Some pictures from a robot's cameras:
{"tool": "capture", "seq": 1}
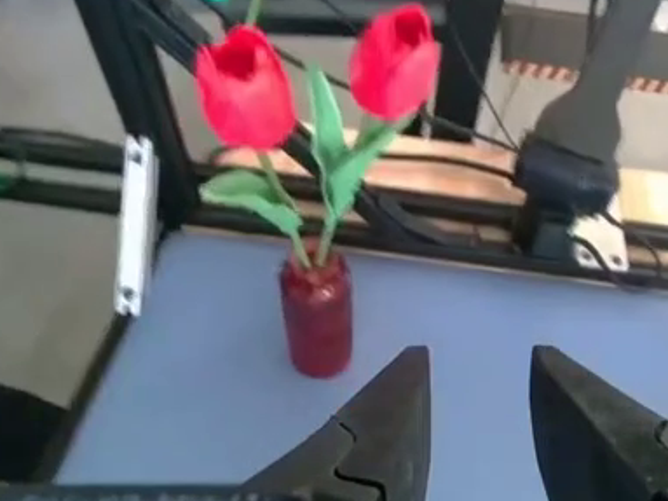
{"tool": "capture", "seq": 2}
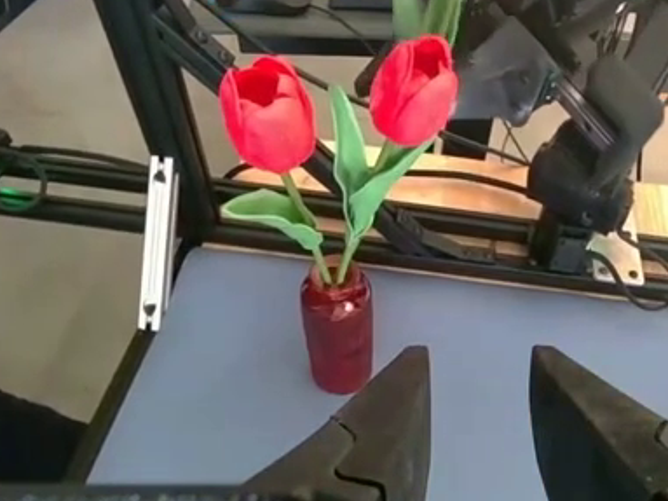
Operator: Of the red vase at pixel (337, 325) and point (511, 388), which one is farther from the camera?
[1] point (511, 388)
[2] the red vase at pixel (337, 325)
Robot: 1
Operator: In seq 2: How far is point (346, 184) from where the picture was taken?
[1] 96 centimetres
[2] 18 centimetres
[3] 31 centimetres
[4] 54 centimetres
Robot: 3
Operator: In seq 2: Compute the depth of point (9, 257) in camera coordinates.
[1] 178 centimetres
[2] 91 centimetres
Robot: 1
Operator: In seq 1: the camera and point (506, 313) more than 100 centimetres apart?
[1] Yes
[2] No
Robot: 2
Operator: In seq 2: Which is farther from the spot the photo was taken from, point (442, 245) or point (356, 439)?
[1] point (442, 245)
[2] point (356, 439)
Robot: 1
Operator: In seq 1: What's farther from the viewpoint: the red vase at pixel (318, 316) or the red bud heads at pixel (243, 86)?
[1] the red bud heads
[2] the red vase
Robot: 2
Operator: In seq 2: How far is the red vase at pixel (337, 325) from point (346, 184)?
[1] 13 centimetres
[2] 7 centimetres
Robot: 1
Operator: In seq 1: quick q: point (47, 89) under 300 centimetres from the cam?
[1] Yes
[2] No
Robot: 1
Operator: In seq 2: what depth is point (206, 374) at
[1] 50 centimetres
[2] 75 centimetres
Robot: 1
